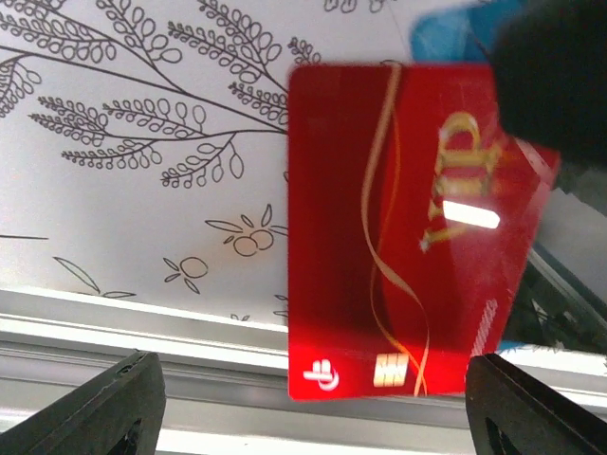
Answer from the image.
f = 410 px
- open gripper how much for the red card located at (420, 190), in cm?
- 5.5 cm
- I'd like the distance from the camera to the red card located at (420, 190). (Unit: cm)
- 8.3 cm
